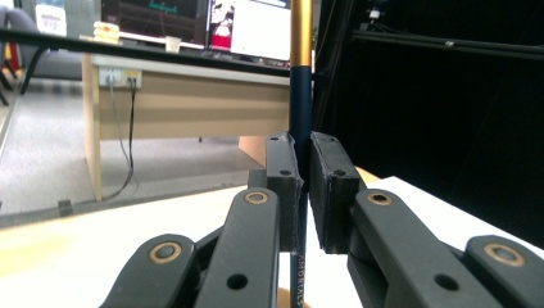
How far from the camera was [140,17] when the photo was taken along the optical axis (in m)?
1.552

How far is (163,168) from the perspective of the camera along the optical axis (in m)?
1.874

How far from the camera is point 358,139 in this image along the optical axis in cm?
133.8

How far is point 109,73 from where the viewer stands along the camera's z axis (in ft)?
4.035

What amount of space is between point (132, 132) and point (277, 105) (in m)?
0.891

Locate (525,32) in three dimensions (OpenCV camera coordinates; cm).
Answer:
(76.6, -36.7, 83.8)

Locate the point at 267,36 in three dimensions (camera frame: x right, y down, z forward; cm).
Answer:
(-3.2, -84.9, 200.8)

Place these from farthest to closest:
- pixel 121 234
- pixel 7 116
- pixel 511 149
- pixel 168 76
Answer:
1. pixel 7 116
2. pixel 168 76
3. pixel 511 149
4. pixel 121 234

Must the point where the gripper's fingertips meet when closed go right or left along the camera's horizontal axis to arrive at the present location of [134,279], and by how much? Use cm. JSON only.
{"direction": "left", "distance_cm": 3.6}

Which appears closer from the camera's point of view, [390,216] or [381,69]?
[390,216]

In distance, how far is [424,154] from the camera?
1053mm

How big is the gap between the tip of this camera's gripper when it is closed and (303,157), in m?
0.005

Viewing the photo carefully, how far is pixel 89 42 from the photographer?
821 mm

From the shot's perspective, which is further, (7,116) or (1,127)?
(7,116)

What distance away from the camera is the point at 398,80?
114.1 centimetres

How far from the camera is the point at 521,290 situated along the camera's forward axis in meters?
0.049

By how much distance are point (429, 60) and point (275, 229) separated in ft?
3.890

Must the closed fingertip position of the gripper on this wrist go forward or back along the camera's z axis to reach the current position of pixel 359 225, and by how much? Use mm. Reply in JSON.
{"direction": "back", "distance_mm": 40}

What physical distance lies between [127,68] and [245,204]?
1.412 m

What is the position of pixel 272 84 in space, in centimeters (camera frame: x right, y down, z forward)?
(0.4, -43.9, 174.7)

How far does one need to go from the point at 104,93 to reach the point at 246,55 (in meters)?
1.033

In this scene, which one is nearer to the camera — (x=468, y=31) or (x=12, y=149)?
(x=468, y=31)

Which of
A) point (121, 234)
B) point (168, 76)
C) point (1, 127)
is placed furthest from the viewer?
point (1, 127)

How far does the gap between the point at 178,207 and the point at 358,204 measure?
36.0cm

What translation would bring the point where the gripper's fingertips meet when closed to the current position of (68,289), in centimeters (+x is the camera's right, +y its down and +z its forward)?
(-17.8, 11.0, 11.7)

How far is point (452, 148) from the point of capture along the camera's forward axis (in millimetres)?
964
